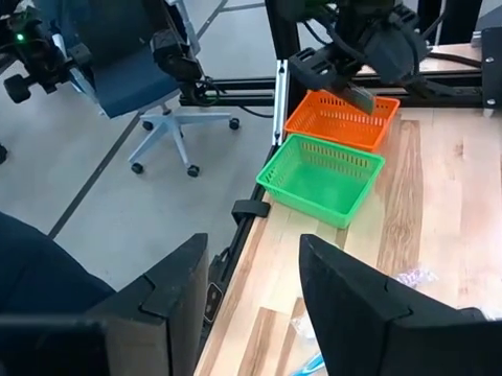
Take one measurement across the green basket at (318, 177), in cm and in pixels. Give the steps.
Actual size ~ 11.7 cm
Edges: (302, 211), (332, 143)
Apparent size = sqrt((332 - 302)**2 + (211 - 143)**2) = 74 px
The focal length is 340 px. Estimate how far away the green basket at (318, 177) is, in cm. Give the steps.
Distance = focal length * actual size / apparent size = 340 * 11.7 / 74 = 53.8 cm
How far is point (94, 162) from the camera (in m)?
2.234
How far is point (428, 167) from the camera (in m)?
0.503
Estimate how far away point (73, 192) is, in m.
2.091
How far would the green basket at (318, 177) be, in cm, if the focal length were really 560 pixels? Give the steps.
Distance = focal length * actual size / apparent size = 560 * 11.7 / 74 = 88.5 cm
